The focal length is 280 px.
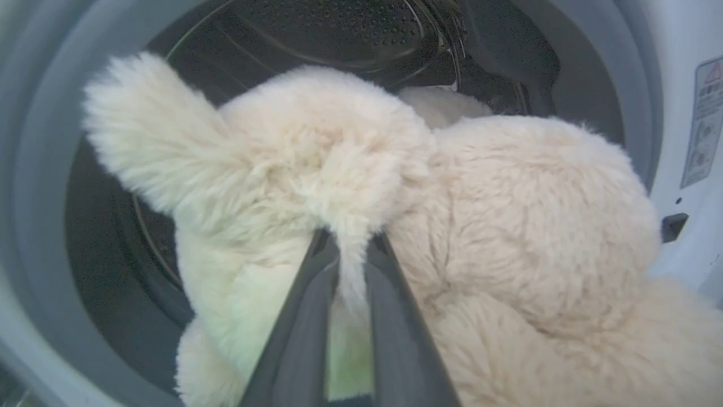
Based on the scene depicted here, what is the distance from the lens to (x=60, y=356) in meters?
0.12

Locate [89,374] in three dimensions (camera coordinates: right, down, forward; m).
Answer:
(-0.133, 0.089, 0.129)

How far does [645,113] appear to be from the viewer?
0.374 ft

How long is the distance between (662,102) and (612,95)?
2.1cm

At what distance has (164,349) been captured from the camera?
0.18 metres

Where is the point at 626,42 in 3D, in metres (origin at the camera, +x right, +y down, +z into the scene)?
(0.103, -0.059, 0.099)

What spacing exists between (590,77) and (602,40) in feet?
0.06

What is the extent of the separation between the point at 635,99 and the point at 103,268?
0.29 metres

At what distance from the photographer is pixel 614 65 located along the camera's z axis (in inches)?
4.13

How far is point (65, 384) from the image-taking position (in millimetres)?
120

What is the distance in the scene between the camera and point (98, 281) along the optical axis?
154mm

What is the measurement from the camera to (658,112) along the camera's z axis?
11.3 cm

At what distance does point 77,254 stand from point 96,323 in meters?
0.04

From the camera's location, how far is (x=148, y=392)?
0.15m

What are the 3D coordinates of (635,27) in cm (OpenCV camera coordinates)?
(10.3, -6.3, 9.5)

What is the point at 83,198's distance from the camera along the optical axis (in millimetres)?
143
